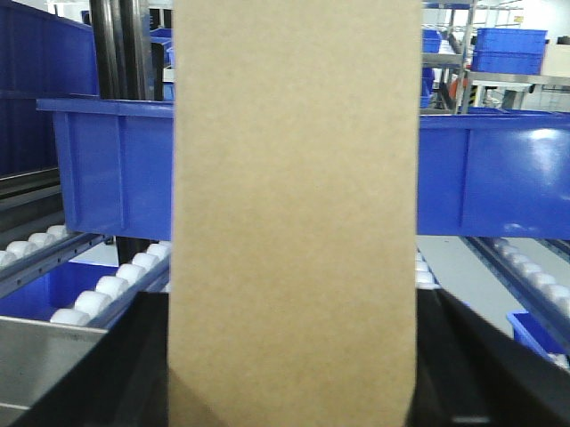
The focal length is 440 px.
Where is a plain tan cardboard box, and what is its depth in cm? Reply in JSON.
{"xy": [294, 205], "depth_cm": 7.3}
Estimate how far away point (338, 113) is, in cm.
7.3
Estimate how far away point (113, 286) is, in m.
0.467
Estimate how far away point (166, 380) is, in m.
0.078
